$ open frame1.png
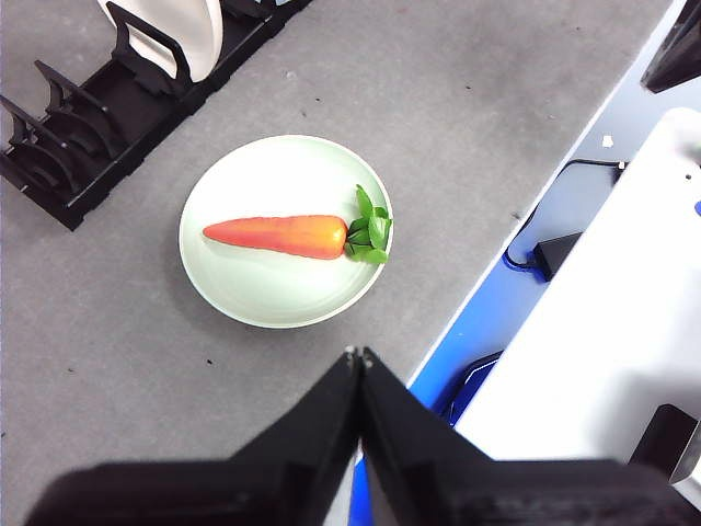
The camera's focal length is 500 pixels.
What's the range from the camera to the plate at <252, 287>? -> about 18.5 inches
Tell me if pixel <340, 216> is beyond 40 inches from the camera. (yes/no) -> no
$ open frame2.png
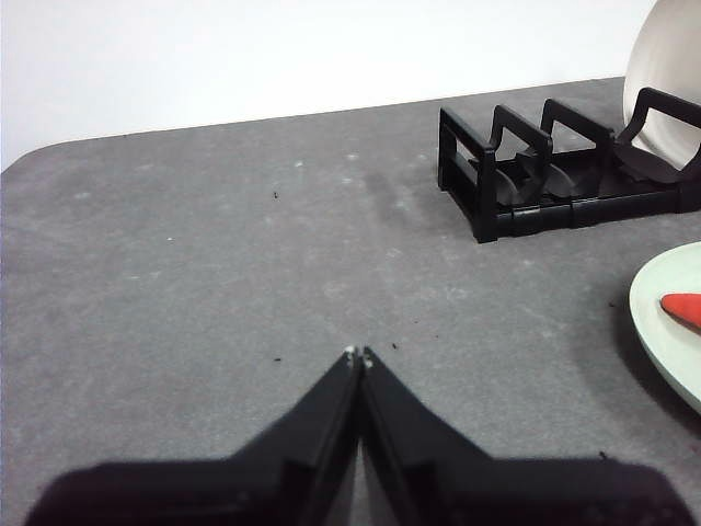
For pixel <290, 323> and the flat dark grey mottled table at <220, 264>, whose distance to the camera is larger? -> the flat dark grey mottled table at <220, 264>
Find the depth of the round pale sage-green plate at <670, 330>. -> about 11.9 inches
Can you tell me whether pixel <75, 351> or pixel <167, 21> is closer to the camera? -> pixel <75, 351>
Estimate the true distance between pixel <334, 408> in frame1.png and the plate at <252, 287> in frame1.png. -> about 15.2 inches
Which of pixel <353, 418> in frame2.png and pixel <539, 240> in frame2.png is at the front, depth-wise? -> pixel <353, 418> in frame2.png
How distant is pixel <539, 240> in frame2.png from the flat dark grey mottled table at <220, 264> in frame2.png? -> about 10.2 inches
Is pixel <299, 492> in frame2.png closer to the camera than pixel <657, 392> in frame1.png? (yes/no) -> yes
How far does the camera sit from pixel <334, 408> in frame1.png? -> about 3.8 inches
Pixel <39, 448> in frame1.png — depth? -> about 16.7 inches
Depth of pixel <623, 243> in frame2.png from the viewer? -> about 15.2 inches
